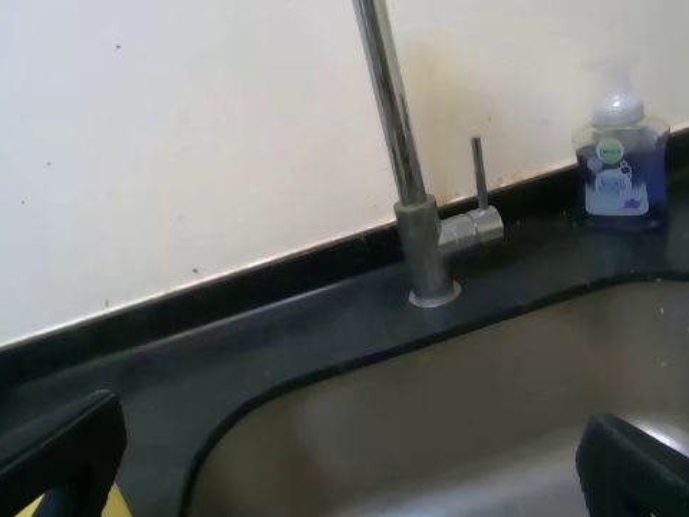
What's the distance to the soap bottle at (623, 160) from the camera position? [millimetres] Leave out the unit.
406

What's the 3D distance the point at (358, 387) to the faucet at (396, 158)? [millimetres] Leave out the unit.
182

Guess how far the faucet at (396, 158) is from the lens. [millimetres] Leave out the unit.
373

Which one's further back, the point at (213, 411) or the point at (261, 129)?
point at (261, 129)

Range to the point at (685, 397)? [millimetres] Leave out the unit.
358

Depth of the point at (338, 387) from the viewer? [millimetres] Leave out the unit.
365

Find the distance between the point at (429, 358) and the camera. [millimetres] Leave out the unit.
367

The point at (358, 387) is less than 150 millimeters from camera, true?
nope

